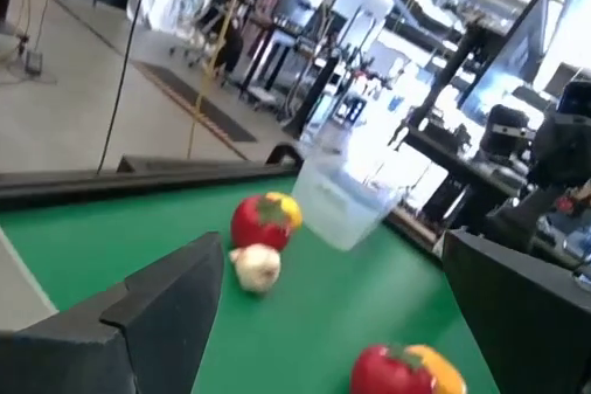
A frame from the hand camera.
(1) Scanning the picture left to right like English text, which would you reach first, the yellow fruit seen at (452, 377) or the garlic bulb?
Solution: the garlic bulb
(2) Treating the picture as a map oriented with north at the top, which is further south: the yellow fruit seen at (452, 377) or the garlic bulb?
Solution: the yellow fruit
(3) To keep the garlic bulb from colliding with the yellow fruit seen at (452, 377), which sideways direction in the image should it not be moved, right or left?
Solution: right
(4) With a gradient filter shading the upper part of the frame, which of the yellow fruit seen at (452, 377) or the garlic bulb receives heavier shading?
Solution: the garlic bulb
